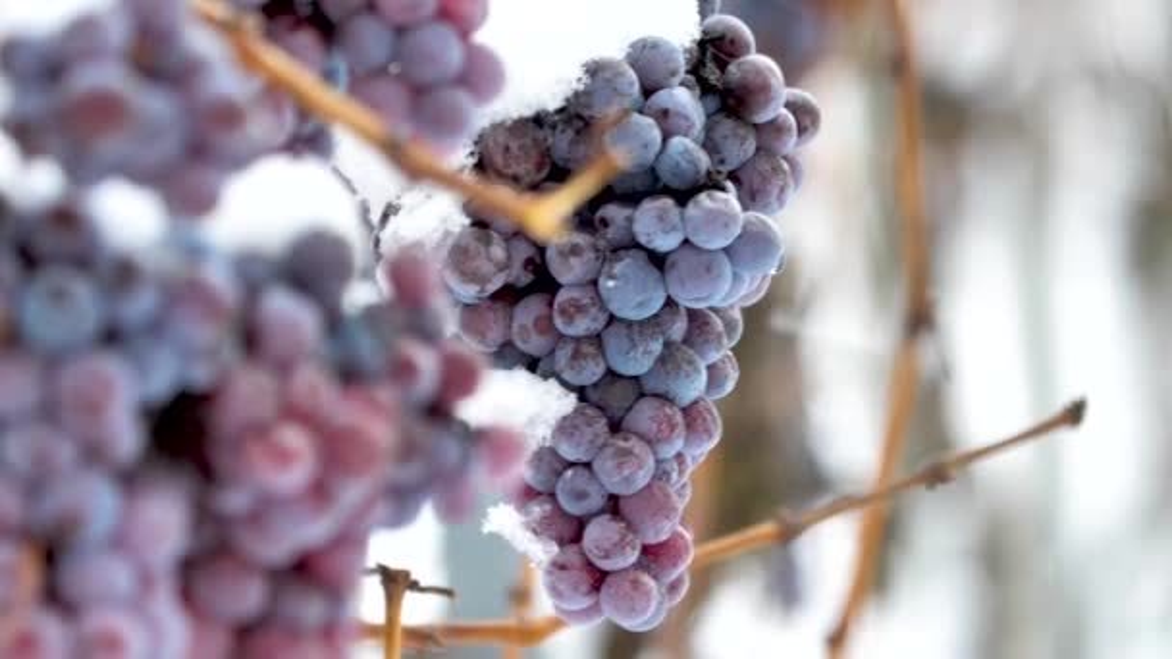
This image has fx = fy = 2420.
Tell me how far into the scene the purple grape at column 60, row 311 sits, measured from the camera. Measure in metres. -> 0.334 m
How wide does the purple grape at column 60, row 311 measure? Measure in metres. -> 0.012 m
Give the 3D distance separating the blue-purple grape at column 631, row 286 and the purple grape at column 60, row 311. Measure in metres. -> 0.150 m
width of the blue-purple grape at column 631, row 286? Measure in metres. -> 0.014 m
